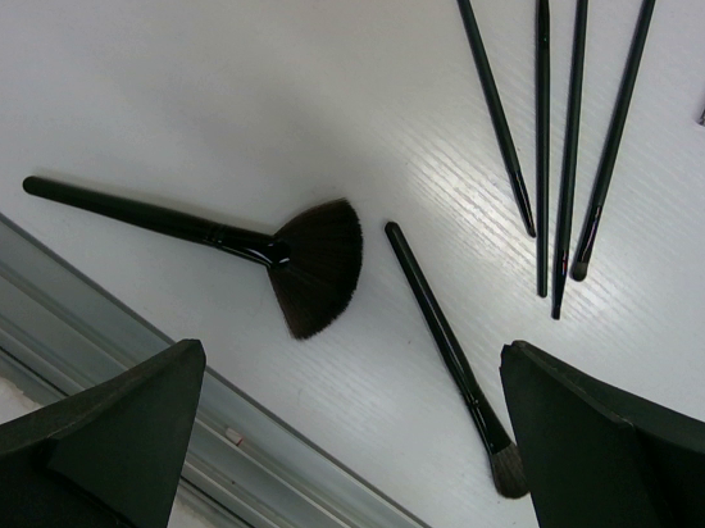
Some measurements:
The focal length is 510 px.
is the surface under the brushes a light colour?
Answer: yes, it's whitish
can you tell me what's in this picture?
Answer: several dark makeup brushes, one with a wide fan-shaped head, are laid out on a pale surface, with two dark gripper fingers at the bottom and a grey grooved track in the lower left.
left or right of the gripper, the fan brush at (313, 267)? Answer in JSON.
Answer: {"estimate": "left"}
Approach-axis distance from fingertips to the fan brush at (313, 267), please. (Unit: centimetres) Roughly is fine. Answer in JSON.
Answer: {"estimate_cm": 10}
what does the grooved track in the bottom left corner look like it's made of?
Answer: it looks like it's made of grey metal.
